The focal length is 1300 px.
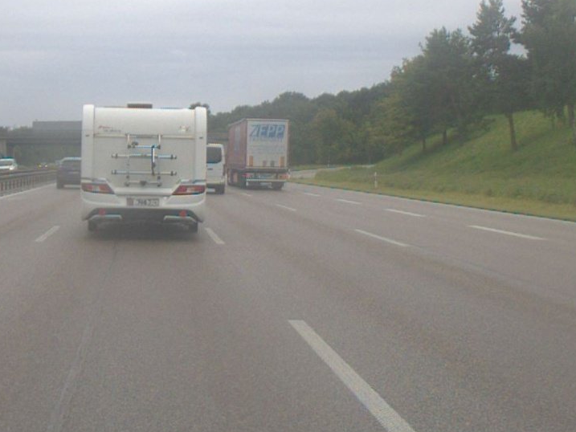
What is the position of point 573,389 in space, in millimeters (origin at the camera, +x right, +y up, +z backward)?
(1928, -1120, -9056)

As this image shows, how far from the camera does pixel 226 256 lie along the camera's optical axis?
20.8 m

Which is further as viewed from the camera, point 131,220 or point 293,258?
point 131,220

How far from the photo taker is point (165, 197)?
942 inches

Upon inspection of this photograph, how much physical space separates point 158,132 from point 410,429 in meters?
16.9

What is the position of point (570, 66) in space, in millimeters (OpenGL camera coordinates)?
(17127, 8716, -80402)

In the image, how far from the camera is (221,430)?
7.39 m

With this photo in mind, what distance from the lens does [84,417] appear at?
7.85 metres

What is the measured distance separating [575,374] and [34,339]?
442cm

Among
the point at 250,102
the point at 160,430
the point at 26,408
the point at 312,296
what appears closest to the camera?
the point at 160,430

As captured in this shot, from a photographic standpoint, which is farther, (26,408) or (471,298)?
(471,298)

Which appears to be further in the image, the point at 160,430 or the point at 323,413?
the point at 323,413

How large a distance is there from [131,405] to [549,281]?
10221mm

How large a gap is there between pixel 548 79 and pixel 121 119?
6025 centimetres

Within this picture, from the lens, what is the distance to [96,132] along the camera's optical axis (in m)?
23.7

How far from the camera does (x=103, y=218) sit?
932 inches

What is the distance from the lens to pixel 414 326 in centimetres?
1221

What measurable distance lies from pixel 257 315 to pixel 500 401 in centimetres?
475

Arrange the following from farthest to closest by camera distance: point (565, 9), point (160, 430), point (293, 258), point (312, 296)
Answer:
point (565, 9) → point (293, 258) → point (312, 296) → point (160, 430)

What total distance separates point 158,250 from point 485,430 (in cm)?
1488

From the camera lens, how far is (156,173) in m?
23.9

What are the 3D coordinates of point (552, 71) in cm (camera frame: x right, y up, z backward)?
(1622, 857, -8136)

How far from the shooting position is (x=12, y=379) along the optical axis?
29.3 feet
